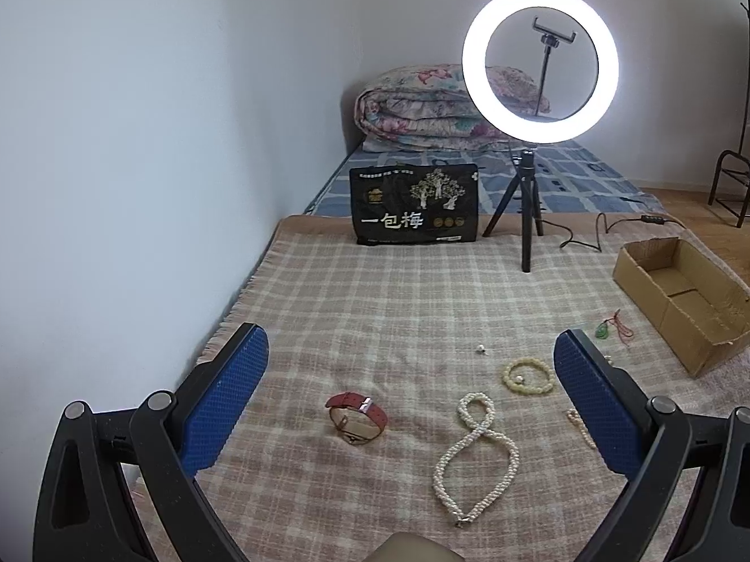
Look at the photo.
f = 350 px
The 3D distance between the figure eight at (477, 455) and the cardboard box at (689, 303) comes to 43.2 cm.
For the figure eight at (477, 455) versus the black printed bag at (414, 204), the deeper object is the black printed bag.
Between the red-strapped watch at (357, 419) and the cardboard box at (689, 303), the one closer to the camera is the red-strapped watch.
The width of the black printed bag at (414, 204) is 14.3 cm.
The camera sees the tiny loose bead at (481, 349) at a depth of 40.8 cm.
